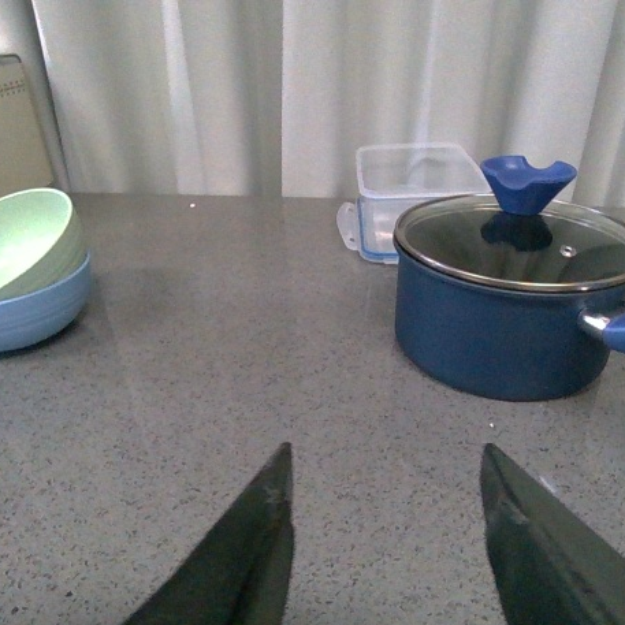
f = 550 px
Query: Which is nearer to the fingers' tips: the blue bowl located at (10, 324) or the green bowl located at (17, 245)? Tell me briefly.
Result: The blue bowl is the nearer one.
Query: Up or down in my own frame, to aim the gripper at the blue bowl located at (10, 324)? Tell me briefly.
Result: Go down.
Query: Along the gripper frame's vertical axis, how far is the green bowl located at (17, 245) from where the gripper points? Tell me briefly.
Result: Move 0.090 m down.
